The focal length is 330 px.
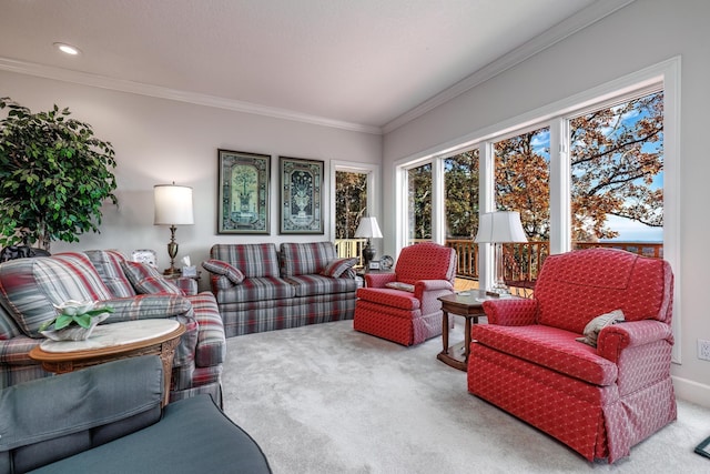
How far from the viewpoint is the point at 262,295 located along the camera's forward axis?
11.7ft

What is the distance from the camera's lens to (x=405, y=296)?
123 inches

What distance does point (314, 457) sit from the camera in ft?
5.03

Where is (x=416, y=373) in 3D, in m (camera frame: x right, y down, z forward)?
(0.46, 1.02, 2.47)

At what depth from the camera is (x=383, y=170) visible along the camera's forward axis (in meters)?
5.41

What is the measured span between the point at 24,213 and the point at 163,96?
75.6 inches

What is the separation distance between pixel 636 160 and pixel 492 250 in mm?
1500

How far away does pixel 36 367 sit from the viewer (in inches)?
57.2

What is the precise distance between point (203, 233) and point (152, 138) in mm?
1252

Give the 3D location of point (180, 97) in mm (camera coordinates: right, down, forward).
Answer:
(-2120, -1696, 4000)

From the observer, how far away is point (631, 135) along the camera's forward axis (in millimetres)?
2500

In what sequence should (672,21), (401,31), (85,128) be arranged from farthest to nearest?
(85,128), (401,31), (672,21)

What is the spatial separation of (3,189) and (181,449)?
3.24 meters

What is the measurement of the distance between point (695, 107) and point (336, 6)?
246 centimetres

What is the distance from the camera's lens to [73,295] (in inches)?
65.7

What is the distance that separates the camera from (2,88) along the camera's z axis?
327 cm

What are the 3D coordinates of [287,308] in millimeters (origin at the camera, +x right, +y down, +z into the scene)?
(-755, 799, 3709)

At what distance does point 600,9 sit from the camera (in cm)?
245

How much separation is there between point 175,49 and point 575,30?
3.44 meters

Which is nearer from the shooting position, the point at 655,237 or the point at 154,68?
the point at 655,237

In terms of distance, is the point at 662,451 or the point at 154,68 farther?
the point at 154,68

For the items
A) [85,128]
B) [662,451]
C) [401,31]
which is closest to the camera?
[662,451]

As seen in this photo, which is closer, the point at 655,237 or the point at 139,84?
the point at 655,237
